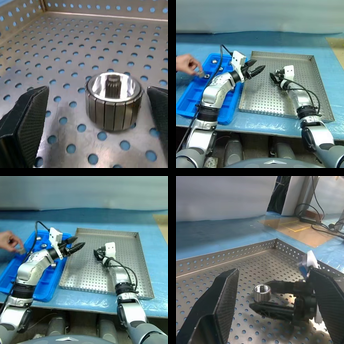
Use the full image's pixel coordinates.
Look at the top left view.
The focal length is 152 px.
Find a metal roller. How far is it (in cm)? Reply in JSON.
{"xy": [114, 101], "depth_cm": 8.6}
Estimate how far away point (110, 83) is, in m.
0.092
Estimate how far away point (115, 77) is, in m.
0.094
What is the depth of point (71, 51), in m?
0.166
